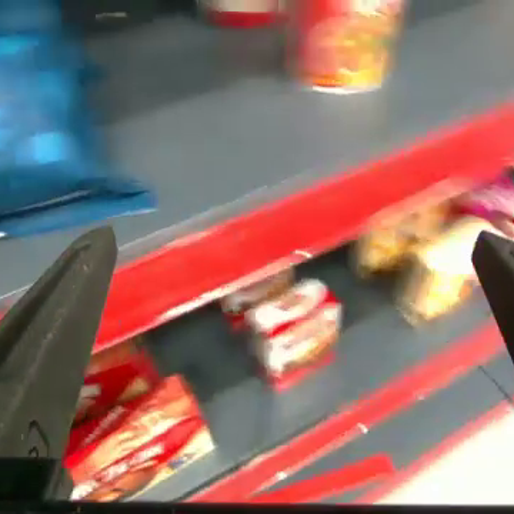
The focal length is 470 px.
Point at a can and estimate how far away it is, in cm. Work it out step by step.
Location: (344, 29)
Edges: (290, 46), (391, 46)
Size in pixels = 391 − 290 = 101 px
Actual size ≈ 7.3 cm
Distance from the camera = focal length × actual size ÷ size in pixels = 470 × 7.3 ÷ 101 = 34.0 cm
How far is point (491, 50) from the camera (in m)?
0.37
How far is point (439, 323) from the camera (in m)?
0.71
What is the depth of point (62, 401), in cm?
8.8
